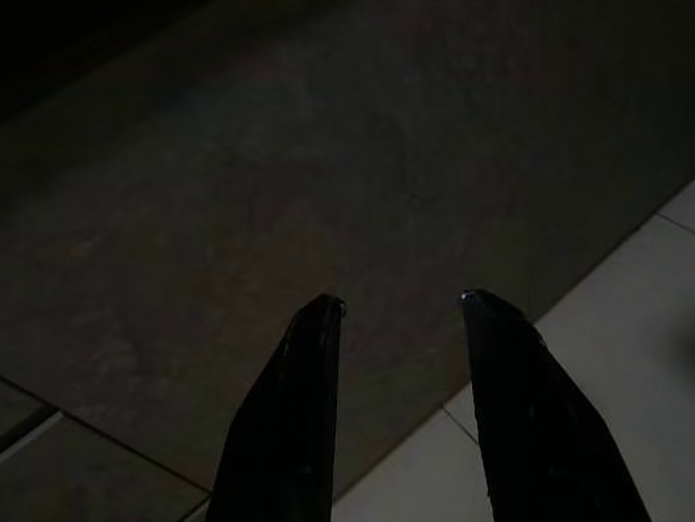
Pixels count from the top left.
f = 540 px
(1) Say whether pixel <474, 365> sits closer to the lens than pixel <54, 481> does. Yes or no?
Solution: yes
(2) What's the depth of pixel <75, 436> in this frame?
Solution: 16.9 inches
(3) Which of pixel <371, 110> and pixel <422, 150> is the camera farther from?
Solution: pixel <422, 150>
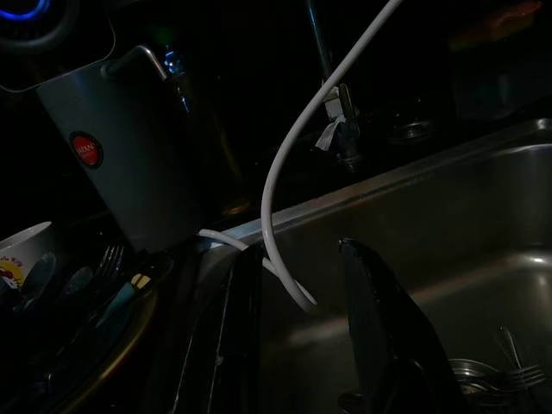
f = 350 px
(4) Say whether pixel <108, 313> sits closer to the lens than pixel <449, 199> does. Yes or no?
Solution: yes
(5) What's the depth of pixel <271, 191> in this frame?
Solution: 14.5 inches
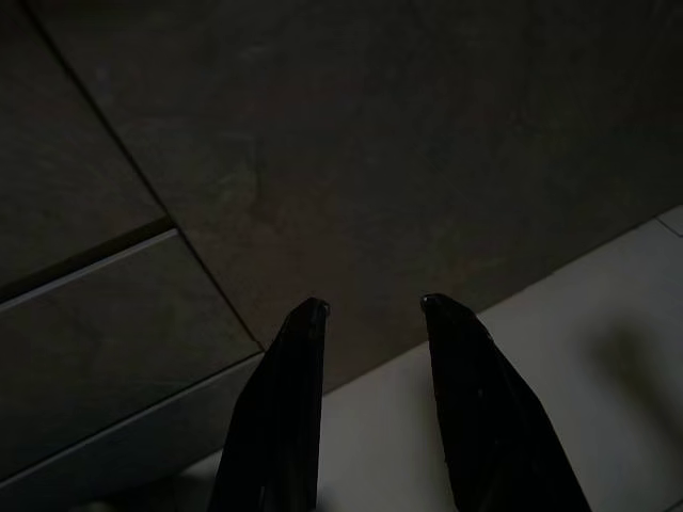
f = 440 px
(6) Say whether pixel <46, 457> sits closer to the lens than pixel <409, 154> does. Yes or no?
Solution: no
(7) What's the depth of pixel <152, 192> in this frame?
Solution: 11.9 inches
